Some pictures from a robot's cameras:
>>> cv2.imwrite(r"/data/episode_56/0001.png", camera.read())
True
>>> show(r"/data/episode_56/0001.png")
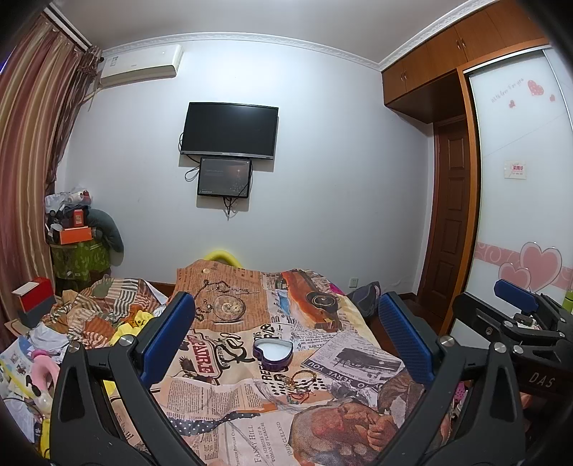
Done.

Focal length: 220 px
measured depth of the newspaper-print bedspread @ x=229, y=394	0.3 metres
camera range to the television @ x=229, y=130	1.5 metres
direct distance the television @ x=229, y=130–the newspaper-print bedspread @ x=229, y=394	1.6 metres
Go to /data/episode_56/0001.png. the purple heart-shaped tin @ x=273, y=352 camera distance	0.5 metres
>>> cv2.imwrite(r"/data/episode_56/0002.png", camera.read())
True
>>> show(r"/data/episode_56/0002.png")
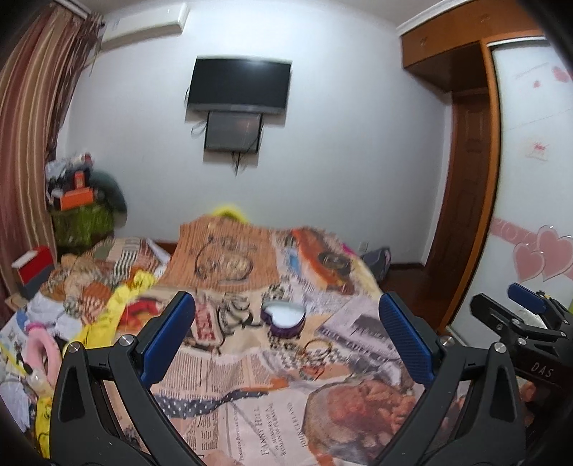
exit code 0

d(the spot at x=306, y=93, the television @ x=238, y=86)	0.5 metres
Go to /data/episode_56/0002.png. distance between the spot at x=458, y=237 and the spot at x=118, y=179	3.0 metres
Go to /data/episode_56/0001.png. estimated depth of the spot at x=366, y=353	0.5 metres
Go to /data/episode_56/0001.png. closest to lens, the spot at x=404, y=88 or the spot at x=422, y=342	the spot at x=422, y=342
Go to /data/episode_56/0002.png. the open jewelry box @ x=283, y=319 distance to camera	0.4 metres
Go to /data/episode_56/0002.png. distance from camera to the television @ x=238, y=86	1.3 metres
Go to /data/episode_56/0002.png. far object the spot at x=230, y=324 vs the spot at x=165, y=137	the spot at x=165, y=137
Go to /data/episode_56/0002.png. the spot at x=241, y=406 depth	0.2 metres
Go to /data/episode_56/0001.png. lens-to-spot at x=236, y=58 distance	1.5 metres
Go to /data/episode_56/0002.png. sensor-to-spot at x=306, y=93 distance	1.4 metres
